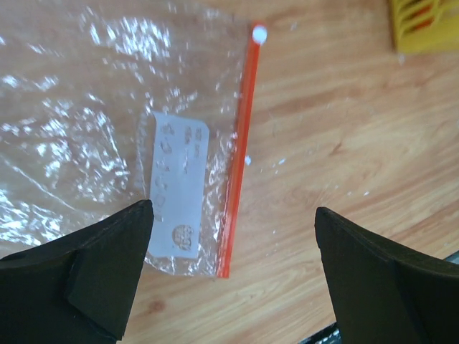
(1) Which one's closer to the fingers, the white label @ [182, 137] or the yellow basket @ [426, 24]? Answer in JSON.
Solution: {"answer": "white label"}
